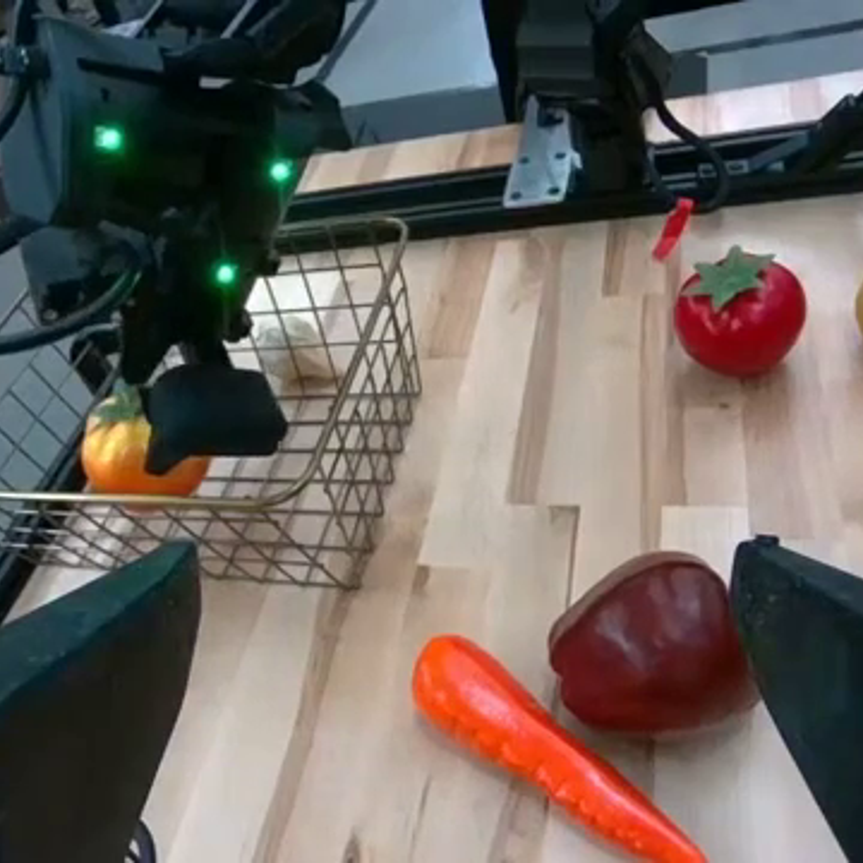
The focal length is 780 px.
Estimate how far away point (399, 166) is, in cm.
74.2
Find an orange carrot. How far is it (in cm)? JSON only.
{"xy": [475, 703], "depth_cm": 34.0}
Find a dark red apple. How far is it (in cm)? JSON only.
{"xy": [646, 655], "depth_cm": 30.4}
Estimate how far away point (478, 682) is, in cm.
34.4
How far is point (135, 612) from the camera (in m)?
0.084
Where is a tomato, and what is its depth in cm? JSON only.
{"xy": [741, 310], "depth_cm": 42.9}
